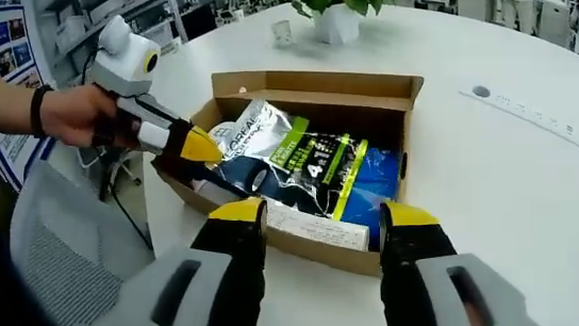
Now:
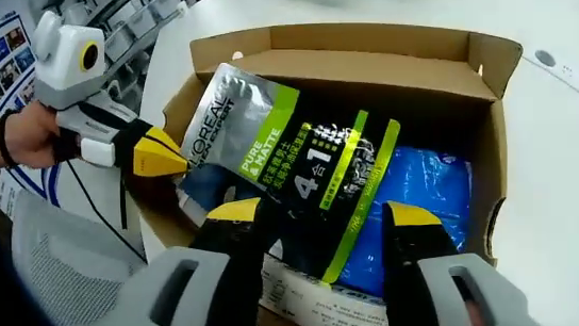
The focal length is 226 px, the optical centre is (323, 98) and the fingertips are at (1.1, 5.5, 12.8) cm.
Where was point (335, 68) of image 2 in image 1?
[316, 98]
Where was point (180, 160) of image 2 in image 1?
[218, 152]
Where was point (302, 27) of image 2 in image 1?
[292, 73]
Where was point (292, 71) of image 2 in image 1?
[288, 98]
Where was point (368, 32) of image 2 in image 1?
[339, 78]
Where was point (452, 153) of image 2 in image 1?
[388, 147]
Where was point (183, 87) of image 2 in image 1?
[205, 106]
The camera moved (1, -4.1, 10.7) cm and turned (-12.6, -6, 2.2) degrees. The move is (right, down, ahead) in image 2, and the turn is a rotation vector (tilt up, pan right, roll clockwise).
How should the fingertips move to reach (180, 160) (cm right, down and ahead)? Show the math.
Same point in image 1: (218, 152)
Lens distortion: too large to triangulate
Estimated depth ≈ 15.3 cm
Right of the camera ≈ -11.7 cm
Down from the camera ≈ 5.0 cm
Offset = (right, down, depth) − fingertips = (-11.7, 5.0, 15.3) − (1.1, 5.5, 12.8) = (-12.8, -0.5, 2.5) cm
Would closing now pinch that exact spot? no
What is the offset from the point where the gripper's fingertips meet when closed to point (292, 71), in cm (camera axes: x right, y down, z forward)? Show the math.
Same point in image 1: (288, 98)
Lens distortion: small
With the camera's turn undone = (288, 98) rotated by (12.6, 6, -2.2) degrees = (311, 49)
Shift in y = 49 − 71 = -22 px
Pixels from centre = 49 − 98 = -49 px
Depth = (focal length × move down − pixels from centre × move ahead) / shift = (226 × (-4.1) − (-49) × 10.7) / (-22) = (-926.6 − (-524.3)) / (-22) = -402.3 / (-22) = 18.3 cm
Right of the camera = (x − centre x) × depth / focal length = (292 − 323) × 18.3 / 226 = -2.5 cm
Down from the camera = (y − centre y) × depth / focal length = (71 − 98) × 18.3 / 226 = -2.2 cm
Offset = (right, down, depth) − fingertips = (-2.5, -2.2, 18.3) − (1.1, 5.5, 12.8) = (-3.6, -7.7, 5.5) cm
Would closing now pinch that exact spot? no
